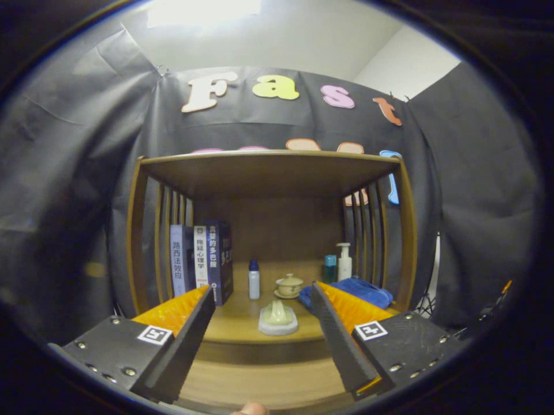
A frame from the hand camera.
viewer distance to the shelf board @ (267, 164) (millimeters): 364
viewer distance to the blue cap @ (254, 265) (millimeters): 509
viewer distance to the blue cloth @ (363, 290) (millimeters): 371
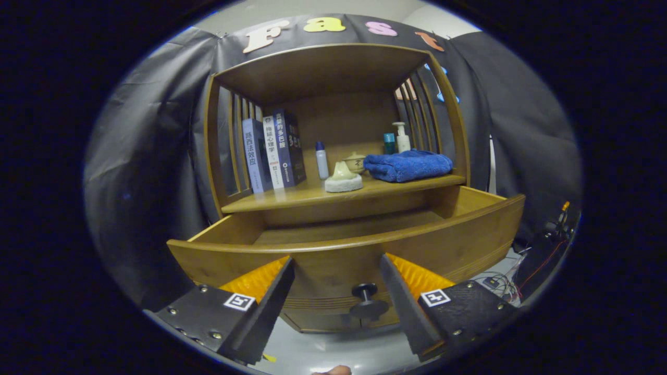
viewer distance to the pulled-out drawer @ (359, 254) (millimeters): 144
viewer distance to the point at (258, 254) (millimeters): 144
viewer distance to the point at (320, 133) (millimeters): 599
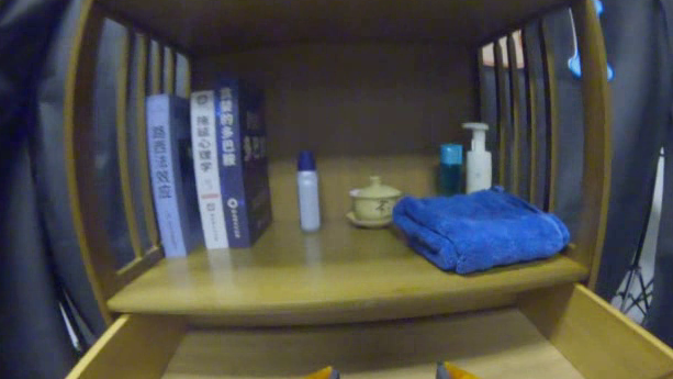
viewer distance to the blue towel @ (480, 229) (millimeters): 348
viewer distance to the point at (138, 237) (millimeters): 404
viewer distance to the open drawer @ (114, 364) (millimeters): 261
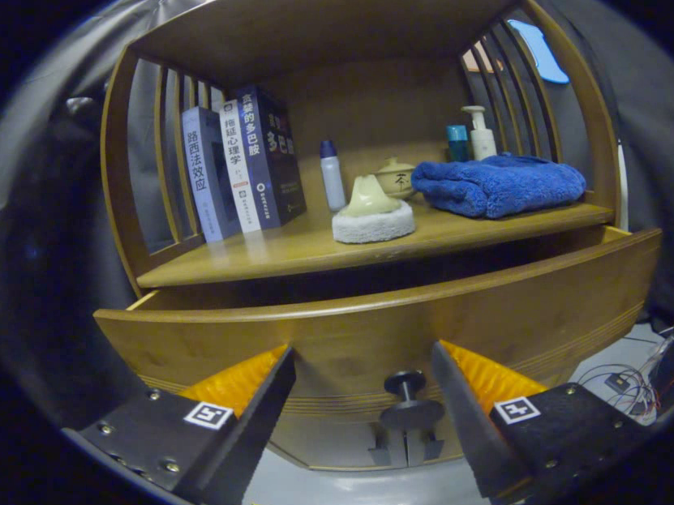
viewer distance to the countertop @ (294, 250) (millimeters): 247
viewer distance to the small bottle @ (332, 175) (millimeters): 422
viewer distance to the small lidded pot @ (396, 176) (millimeters): 396
